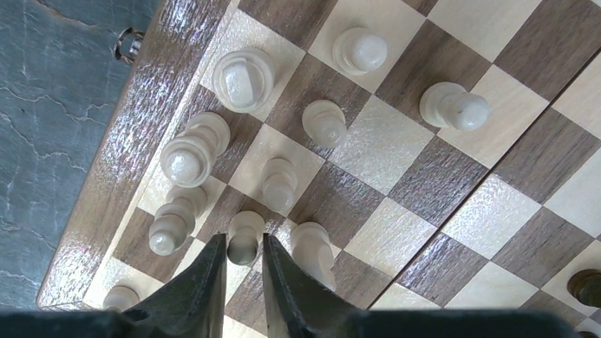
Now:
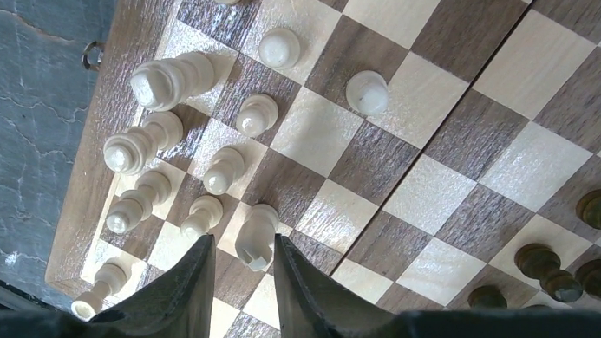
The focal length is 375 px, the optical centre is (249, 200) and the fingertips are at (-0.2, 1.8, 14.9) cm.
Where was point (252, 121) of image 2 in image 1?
[334, 130]
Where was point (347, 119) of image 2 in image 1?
[416, 133]
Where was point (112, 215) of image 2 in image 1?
[156, 233]
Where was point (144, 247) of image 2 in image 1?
[166, 268]
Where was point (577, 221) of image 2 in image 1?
out of view
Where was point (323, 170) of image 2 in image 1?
[383, 187]
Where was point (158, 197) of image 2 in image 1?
[196, 211]
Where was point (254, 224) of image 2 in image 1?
[306, 244]
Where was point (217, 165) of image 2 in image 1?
[272, 177]
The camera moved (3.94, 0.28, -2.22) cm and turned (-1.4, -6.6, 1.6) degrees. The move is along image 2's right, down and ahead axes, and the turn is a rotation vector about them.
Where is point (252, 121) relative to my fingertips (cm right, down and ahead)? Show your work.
Same point in image 1: (334, 130)
Lens distortion: small
With the camera's turn undone = (334, 130) rotated by (1.4, 6.6, -1.6) degrees = (379, 115)
Shift in x = 379 - 252 = 127 px
Pixels from centre = 379 - 249 = 130 px
Depth = (focal length * move right - pixels from centre * move ahead) / shift = (375 * 3.94 - 130 * (-2.22)) / 127 = (1477.5 - (-288.6)) / 127 = 1766.1 / 127 = 13.9 cm
Right of the camera = (x - centre x) * depth / focal length = (252 - 249) * 13.9 / 375 = 0.1 cm
Down from the camera = (y - centre y) * depth / focal length = (121 - 200) * 13.9 / 375 = -2.9 cm
From the fingertips = (right, down, depth) - fingertips = (0.1, -2.9, 13.9) - (-0.2, 1.8, 14.9) = (0.3, -4.7, -1.0) cm
Between the fingers? no
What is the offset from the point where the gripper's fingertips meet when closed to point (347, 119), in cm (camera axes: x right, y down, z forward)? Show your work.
Same point in image 1: (416, 133)
Lens distortion: small
With the camera's turn undone = (416, 133) rotated by (1.4, 6.6, -1.6) degrees = (470, 113)
Shift in x = 470 - 347 = 123 px
Pixels from centre = 470 - 249 = 221 px
Depth = (focal length * move right - pixels from centre * move ahead) / shift = (375 * 3.94 - 221 * (-2.22)) / 123 = (1477.5 - (-490.62)) / 123 = 1968.12 / 123 = 16.0 cm
Right of the camera = (x - centre x) * depth / focal length = (347 - 249) * 16.0 / 375 = 4.2 cm
Down from the camera = (y - centre y) * depth / focal length = (119 - 200) * 16.0 / 375 = -3.5 cm
From the fingertips = (right, down, depth) - fingertips = (4.2, -3.5, 16.0) - (-0.2, 1.8, 14.9) = (4.4, -5.3, 1.1) cm
Between the fingers? no
